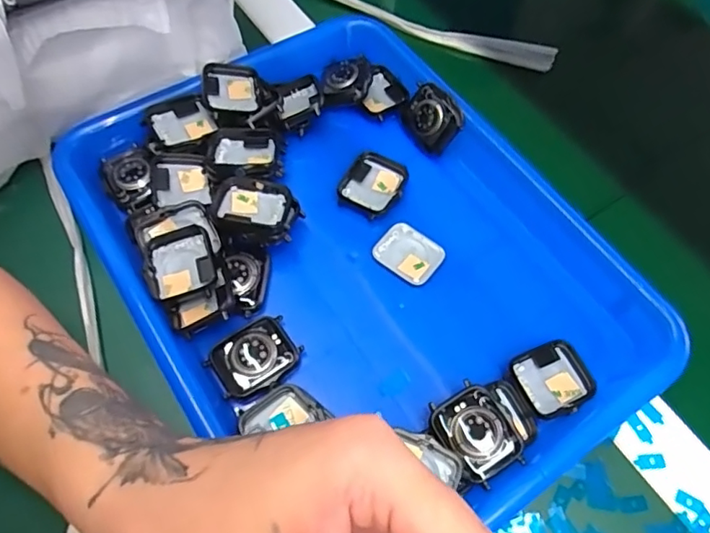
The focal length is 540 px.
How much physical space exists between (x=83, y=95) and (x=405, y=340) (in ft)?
0.831

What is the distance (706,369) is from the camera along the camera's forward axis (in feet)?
3.218

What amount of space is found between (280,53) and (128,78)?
107mm

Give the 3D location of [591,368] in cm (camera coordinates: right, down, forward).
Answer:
(13.3, 5.7, 29.9)

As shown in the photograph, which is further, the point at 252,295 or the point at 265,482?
the point at 252,295

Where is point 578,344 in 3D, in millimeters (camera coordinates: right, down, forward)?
(129, 45, 307)

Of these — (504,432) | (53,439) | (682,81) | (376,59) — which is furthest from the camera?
(682,81)

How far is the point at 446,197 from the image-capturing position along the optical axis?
35.7cm

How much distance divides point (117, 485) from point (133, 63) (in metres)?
0.283

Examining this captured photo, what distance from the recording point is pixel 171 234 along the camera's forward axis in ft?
1.049

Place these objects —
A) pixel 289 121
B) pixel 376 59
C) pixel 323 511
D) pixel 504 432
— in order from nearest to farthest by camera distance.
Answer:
pixel 323 511 < pixel 504 432 < pixel 289 121 < pixel 376 59

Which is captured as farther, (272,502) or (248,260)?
(248,260)

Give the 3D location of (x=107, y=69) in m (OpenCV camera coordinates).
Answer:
(-0.154, -0.123, 0.348)

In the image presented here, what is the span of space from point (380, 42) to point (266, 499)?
13.84 inches

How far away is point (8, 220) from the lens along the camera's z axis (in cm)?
36.1

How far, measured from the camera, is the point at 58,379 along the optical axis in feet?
0.634

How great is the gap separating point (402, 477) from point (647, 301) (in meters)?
0.223

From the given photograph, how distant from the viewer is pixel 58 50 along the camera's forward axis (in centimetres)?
32.6

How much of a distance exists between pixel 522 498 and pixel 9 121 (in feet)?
1.169

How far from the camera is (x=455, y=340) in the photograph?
32.1 centimetres

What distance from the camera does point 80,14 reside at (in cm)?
29.5

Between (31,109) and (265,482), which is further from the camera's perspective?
(31,109)

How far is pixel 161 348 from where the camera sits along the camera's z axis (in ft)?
0.944
